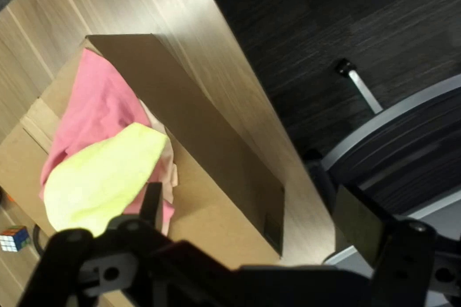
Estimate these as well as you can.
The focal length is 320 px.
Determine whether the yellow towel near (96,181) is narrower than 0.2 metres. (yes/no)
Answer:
yes
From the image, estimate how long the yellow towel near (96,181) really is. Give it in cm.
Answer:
I'd say 20.1 centimetres.
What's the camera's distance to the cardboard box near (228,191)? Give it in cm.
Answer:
Its depth is about 51.1 centimetres.
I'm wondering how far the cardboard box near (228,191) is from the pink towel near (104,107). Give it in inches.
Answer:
Straight line: 8.9 inches.
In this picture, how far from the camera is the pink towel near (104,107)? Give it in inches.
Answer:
I'd say 18.2 inches.
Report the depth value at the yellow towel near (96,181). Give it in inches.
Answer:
18.0 inches or so.
